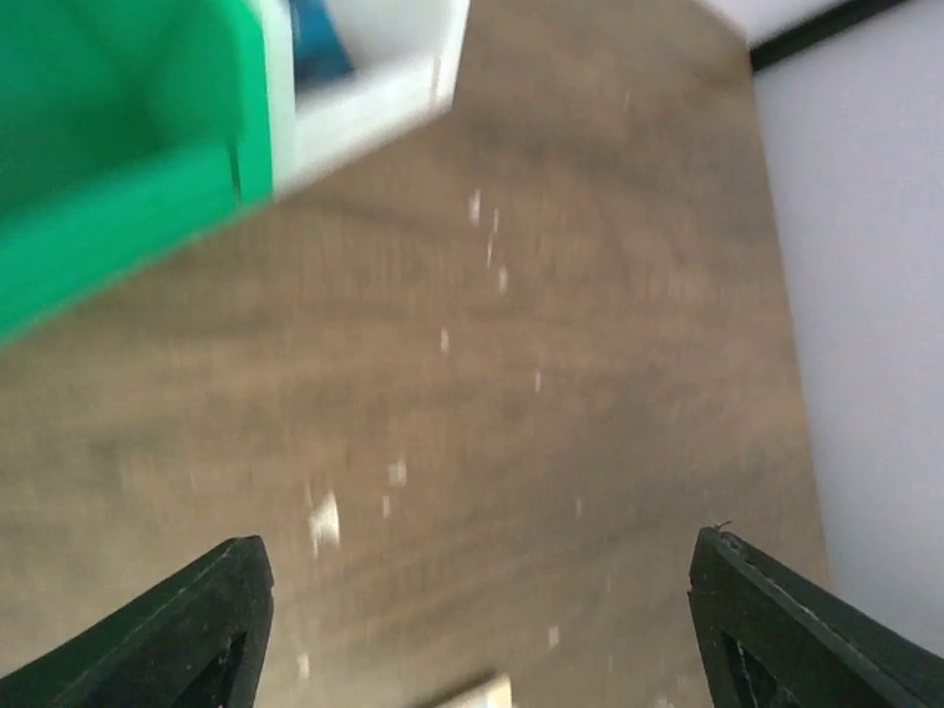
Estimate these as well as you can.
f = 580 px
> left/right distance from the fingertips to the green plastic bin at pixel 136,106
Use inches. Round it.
5 in left.
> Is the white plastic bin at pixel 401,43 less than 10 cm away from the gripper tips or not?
No.
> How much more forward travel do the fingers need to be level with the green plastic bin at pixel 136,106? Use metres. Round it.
About 0.17 m.
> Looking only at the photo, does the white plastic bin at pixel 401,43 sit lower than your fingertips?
No.
